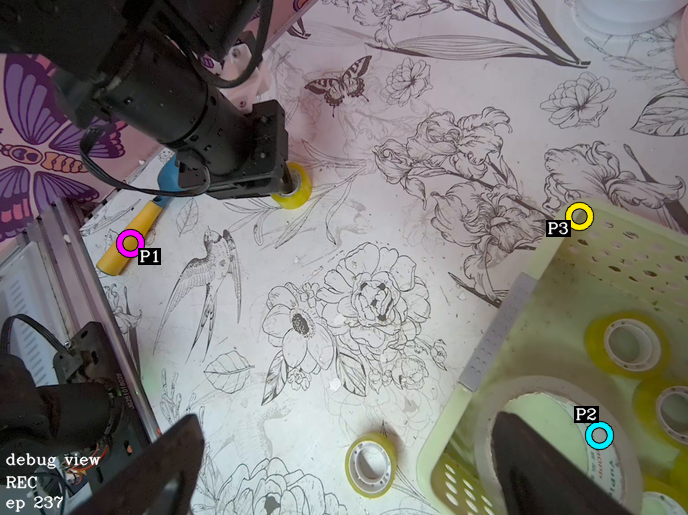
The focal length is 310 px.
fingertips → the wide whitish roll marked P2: 21.6cm
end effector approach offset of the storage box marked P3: 13.8cm
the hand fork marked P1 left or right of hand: Left
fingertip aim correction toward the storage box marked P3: 15.6cm to the right, 2.0cm up
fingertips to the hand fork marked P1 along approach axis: 29.3cm
